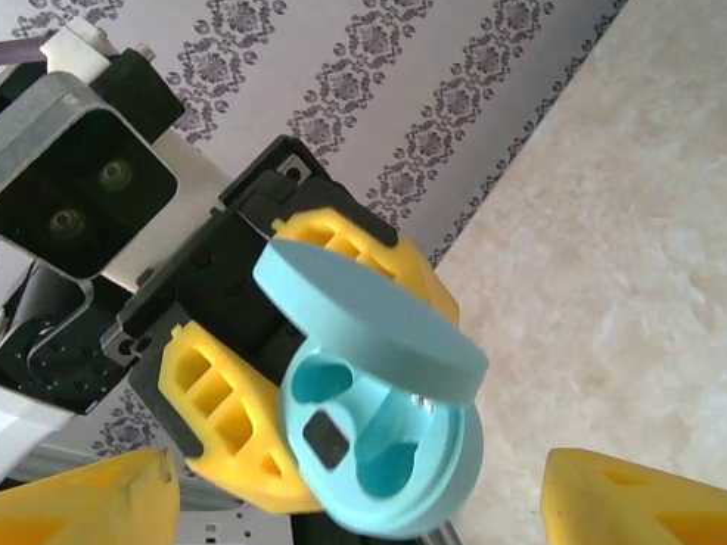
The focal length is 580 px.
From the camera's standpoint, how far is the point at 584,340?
20.34 inches

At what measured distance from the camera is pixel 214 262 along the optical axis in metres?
0.188

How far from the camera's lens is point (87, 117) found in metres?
0.139

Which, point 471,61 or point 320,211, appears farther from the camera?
point 471,61

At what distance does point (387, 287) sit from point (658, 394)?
39.7 centimetres

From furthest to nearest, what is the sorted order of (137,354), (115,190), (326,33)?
(326,33)
(137,354)
(115,190)

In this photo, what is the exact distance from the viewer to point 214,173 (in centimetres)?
19.9

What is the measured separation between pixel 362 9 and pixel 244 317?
0.521 metres

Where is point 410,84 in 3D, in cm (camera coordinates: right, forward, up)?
(5.5, 68.0, 22.2)

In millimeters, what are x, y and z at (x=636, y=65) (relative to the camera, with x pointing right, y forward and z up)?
(282, 593, 214)

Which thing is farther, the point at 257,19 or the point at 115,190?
the point at 257,19

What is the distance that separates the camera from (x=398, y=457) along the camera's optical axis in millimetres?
121

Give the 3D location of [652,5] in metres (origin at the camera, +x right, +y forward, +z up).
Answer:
(0.307, 0.607, 0.284)

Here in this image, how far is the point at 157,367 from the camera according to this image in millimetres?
165

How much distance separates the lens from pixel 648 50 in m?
0.587

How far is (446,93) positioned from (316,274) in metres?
0.633

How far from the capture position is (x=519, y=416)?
0.540m

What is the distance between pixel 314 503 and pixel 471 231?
23.16 inches

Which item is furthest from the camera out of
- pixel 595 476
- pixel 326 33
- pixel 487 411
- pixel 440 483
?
pixel 326 33

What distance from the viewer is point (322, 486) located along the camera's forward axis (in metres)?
0.127

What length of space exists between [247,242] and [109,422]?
0.680 m

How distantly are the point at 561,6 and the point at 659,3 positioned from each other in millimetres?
124

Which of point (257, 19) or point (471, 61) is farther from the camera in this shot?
point (471, 61)
